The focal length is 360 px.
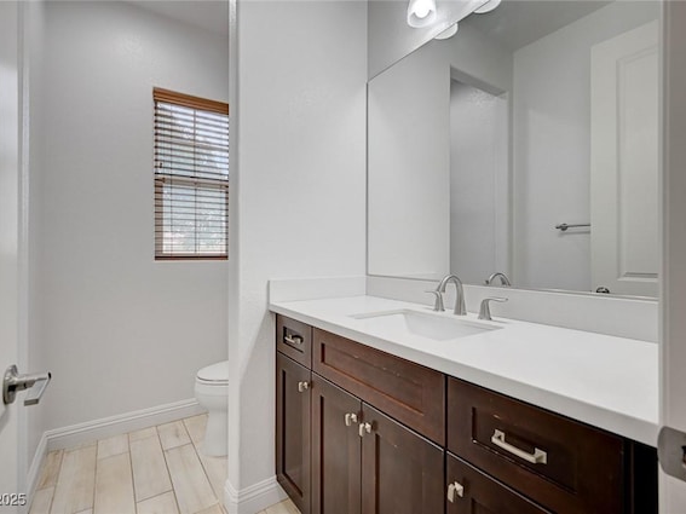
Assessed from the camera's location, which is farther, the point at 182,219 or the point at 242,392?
the point at 182,219

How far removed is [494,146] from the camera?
4.87 ft

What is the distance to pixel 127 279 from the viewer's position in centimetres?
231

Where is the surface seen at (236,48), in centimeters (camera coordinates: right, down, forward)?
(-47, -92, 161)

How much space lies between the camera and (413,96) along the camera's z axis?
72.4 inches

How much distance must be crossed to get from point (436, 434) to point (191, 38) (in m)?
2.84

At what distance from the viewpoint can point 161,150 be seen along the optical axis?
2459 mm

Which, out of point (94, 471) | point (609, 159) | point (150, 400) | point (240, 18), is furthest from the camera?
point (150, 400)

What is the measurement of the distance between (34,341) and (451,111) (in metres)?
2.34

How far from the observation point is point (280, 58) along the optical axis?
170 cm

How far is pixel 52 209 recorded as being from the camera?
6.79ft

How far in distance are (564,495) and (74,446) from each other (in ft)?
8.37

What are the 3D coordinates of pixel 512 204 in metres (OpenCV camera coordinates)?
(0.66, -0.20, 1.41)

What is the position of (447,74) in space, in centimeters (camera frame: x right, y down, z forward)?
(48, -84, 167)

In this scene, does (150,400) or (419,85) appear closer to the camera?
(419,85)

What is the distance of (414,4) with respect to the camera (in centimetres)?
164

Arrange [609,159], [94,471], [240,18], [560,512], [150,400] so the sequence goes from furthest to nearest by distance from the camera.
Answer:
[150,400] → [94,471] → [240,18] → [609,159] → [560,512]

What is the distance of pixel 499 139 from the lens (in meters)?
1.46

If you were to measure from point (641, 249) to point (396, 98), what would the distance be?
1317 mm

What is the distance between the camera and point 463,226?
5.32 ft

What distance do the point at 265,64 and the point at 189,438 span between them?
2.16 m

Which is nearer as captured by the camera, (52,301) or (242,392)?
(242,392)

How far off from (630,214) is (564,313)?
1.19 feet
